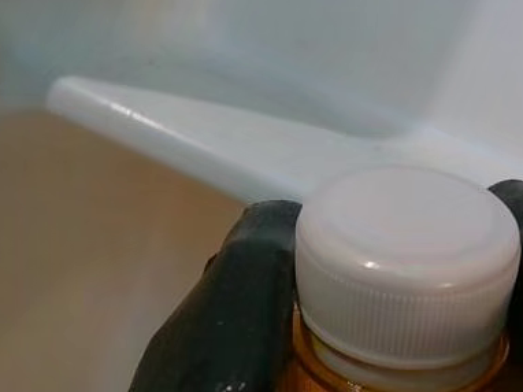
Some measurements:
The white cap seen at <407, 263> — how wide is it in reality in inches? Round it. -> approximately 1 in
